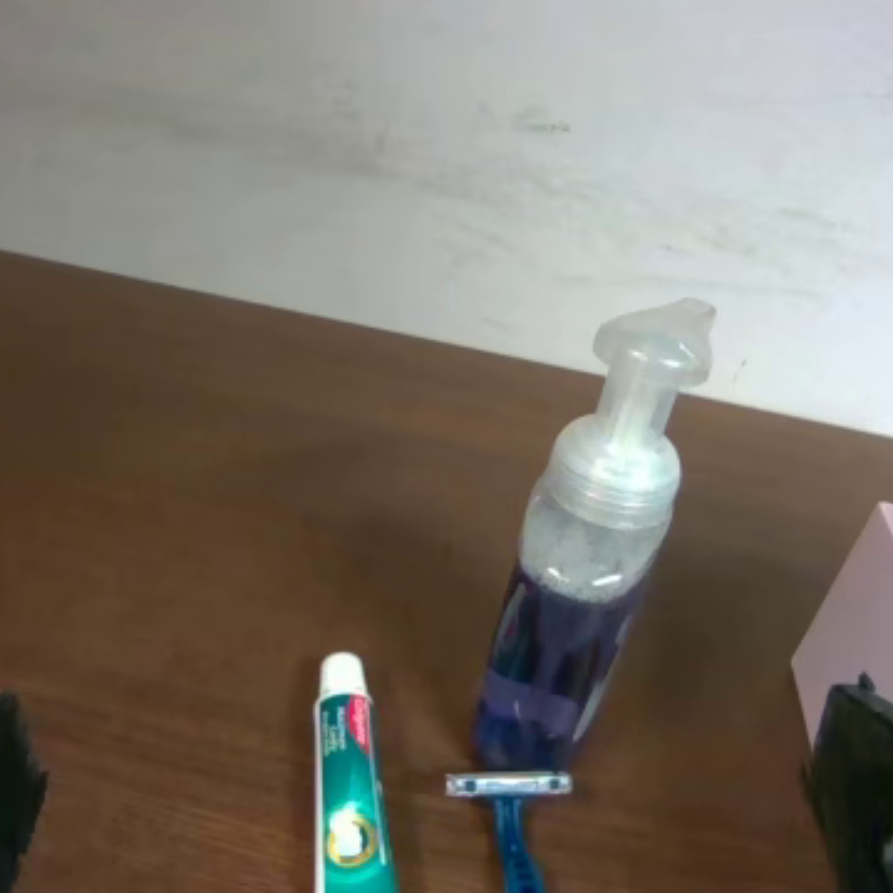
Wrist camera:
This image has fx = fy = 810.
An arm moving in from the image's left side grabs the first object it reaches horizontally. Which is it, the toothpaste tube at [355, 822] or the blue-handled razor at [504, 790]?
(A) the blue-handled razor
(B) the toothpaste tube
B
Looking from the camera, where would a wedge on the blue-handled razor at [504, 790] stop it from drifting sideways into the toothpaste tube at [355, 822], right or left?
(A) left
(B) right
A
